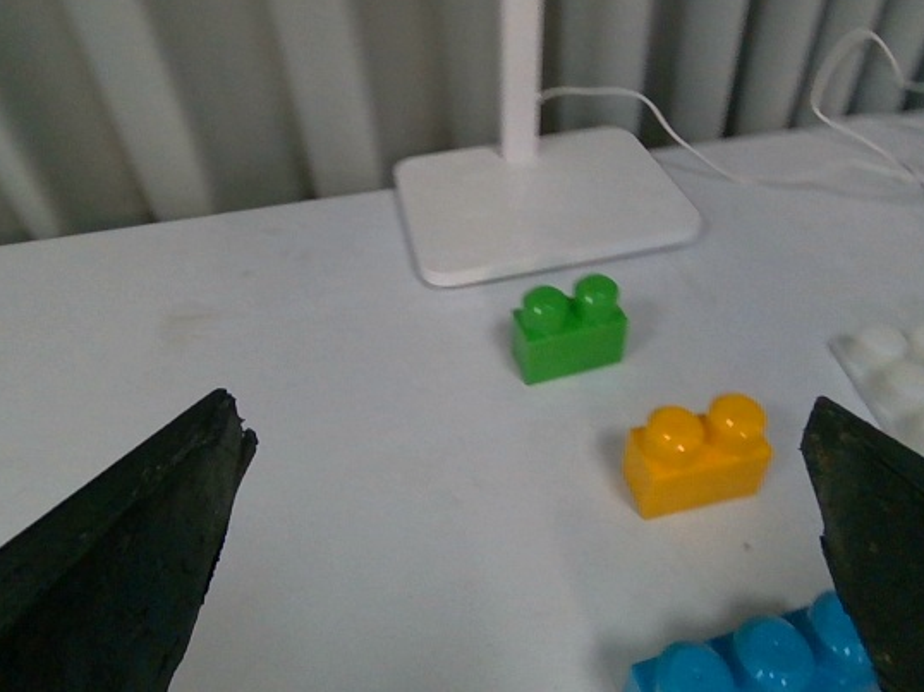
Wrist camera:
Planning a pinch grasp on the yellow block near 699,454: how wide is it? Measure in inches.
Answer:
2.9
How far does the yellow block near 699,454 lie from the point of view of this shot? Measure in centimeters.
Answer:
33.0
